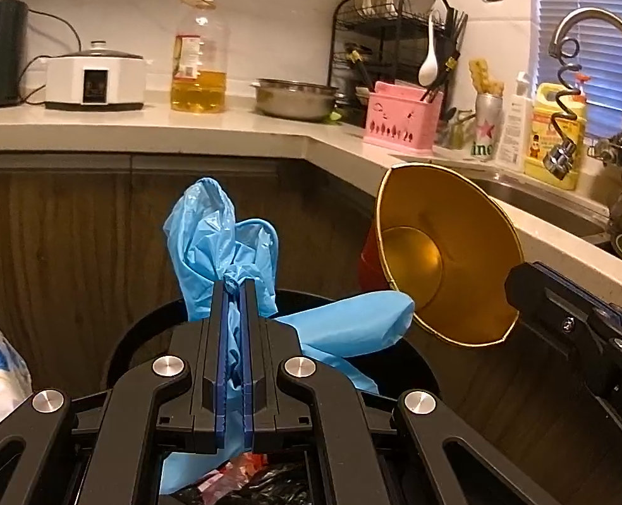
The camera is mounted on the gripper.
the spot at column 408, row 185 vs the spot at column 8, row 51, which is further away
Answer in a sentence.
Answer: For the spot at column 408, row 185 versus the spot at column 8, row 51, the deeper object is the spot at column 8, row 51.
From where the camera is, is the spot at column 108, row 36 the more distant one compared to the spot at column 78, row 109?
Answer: Yep.
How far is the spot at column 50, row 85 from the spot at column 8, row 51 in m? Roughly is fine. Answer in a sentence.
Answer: Measured point to point, the spot at column 50, row 85 and the spot at column 8, row 51 are 0.18 m apart.
